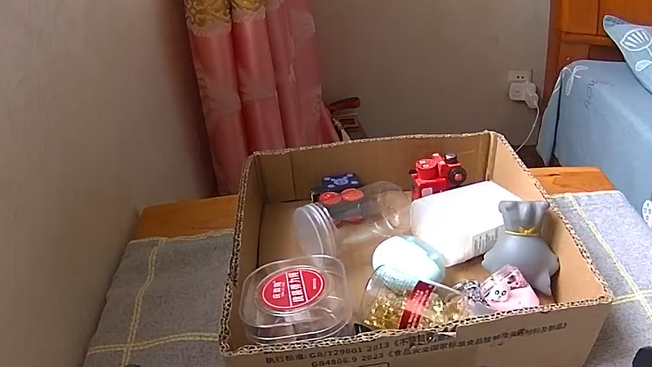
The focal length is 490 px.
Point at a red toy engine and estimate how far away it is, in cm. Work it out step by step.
Position in the image: (437, 173)
Edges: (412, 180), (462, 164)
Size in pixels = √((462 - 412)² + (180 - 164)²) = 52 px
True size ≈ 5.0 cm
Depth = focal length · true size / size in pixels = 490 · 5.0 / 52 = 47.1 cm
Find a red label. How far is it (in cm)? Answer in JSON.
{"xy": [296, 297], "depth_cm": 31.7}
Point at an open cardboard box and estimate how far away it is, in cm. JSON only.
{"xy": [404, 365], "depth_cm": 28.9}
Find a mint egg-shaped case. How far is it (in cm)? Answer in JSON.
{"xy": [408, 261], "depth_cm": 37.0}
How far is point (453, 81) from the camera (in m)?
1.401
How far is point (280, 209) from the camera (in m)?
0.489
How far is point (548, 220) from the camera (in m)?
0.358
